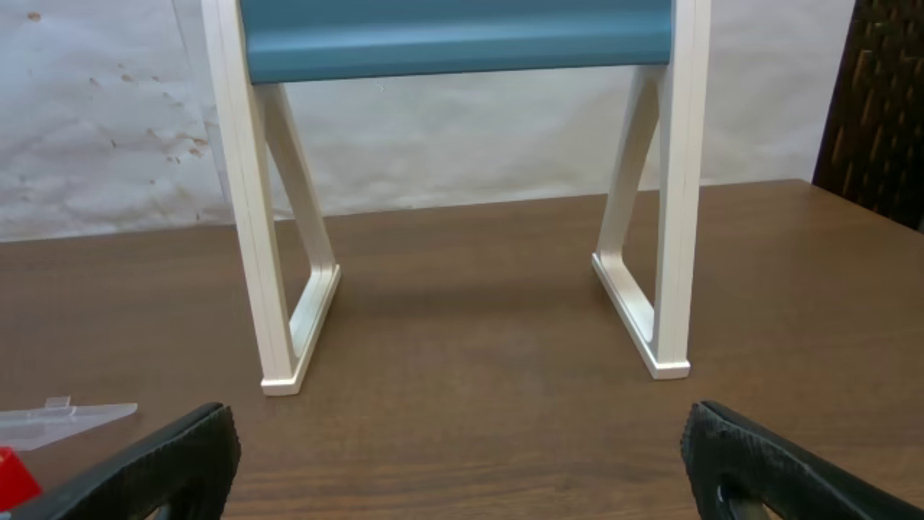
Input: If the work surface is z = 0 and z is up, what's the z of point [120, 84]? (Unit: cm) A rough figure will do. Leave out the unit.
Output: 17
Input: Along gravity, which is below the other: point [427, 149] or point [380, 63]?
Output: point [427, 149]
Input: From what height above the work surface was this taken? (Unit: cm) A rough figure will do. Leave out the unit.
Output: 25
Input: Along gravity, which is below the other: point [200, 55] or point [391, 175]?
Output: point [391, 175]
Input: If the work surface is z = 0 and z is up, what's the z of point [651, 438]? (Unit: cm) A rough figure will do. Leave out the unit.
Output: 0
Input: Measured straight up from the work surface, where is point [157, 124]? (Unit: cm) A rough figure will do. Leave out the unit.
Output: 13
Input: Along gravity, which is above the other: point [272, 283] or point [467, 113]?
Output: point [467, 113]
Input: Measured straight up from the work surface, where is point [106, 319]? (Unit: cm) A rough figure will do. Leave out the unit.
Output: 0
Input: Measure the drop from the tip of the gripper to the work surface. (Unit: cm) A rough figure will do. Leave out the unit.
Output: 17
